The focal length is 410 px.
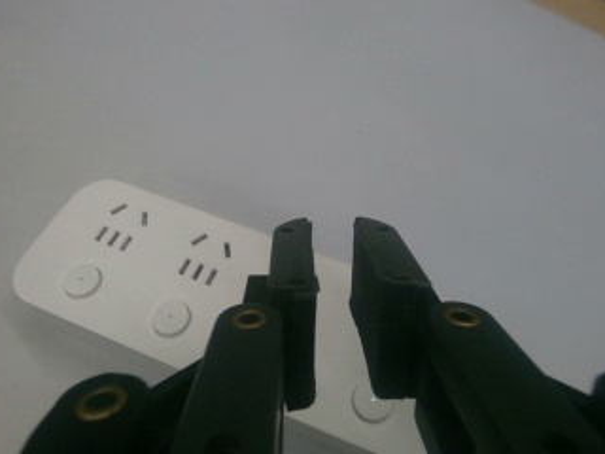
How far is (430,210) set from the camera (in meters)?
0.240

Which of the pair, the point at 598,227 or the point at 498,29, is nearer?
the point at 598,227

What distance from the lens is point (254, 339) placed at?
2.60 inches

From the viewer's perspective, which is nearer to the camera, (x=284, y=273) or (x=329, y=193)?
(x=284, y=273)

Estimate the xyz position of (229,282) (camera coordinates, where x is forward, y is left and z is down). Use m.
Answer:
(0.172, 0.031, 0.023)

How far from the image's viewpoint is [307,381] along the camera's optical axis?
0.266 ft

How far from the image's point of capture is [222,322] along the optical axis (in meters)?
0.071

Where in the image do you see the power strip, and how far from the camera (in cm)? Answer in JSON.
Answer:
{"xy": [121, 265], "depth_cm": 17.2}

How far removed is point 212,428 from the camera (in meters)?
0.049

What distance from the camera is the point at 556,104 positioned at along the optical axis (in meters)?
0.300

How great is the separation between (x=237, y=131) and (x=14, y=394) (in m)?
0.180

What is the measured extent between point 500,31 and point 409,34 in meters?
0.079

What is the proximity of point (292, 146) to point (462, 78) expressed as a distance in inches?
5.75

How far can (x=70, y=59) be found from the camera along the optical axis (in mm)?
282

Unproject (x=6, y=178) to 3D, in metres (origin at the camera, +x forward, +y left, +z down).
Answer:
(0.226, 0.168, -0.027)

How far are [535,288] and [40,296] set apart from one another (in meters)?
0.237

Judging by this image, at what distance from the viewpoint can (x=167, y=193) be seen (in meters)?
0.230

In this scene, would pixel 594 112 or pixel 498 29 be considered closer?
pixel 594 112
